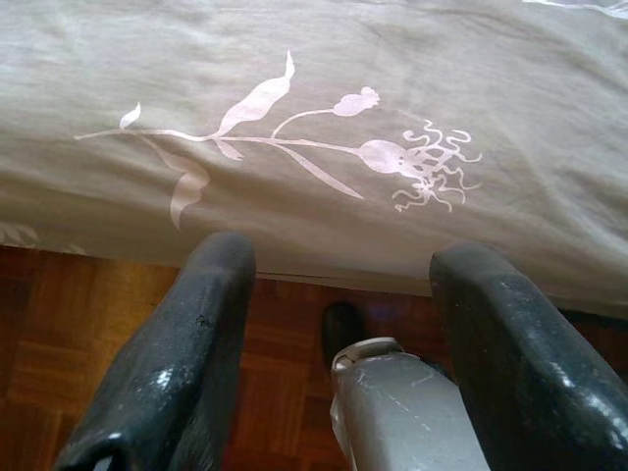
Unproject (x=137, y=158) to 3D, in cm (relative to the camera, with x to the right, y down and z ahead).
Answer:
(-11.6, -5.2, 26.1)

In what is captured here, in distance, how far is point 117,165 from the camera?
264mm

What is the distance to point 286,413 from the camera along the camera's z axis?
673 millimetres

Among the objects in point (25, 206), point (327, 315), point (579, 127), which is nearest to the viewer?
point (579, 127)

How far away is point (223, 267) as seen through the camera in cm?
7.7

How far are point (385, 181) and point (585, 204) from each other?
0.391 ft

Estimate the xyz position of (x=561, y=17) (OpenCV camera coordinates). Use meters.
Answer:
(0.154, -0.136, 0.240)

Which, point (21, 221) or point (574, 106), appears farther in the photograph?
point (21, 221)

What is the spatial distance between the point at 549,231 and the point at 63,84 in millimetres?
326

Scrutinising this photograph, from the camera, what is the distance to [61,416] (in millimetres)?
686

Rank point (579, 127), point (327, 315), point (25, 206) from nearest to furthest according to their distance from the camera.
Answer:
point (579, 127), point (25, 206), point (327, 315)

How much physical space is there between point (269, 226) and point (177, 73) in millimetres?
117

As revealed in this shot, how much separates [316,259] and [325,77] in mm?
122

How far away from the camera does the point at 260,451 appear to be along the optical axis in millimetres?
673

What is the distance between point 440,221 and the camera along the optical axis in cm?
24.3

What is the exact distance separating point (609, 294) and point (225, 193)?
27.2 centimetres

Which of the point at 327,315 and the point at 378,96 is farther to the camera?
the point at 327,315

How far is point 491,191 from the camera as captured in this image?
23.6 cm

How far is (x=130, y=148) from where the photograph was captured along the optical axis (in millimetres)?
260

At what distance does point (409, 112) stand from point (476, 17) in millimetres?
76

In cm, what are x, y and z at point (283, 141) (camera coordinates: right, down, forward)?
(-1.9, -5.9, 24.8)

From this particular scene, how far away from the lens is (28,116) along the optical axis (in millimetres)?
263

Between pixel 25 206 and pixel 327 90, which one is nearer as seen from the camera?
pixel 327 90
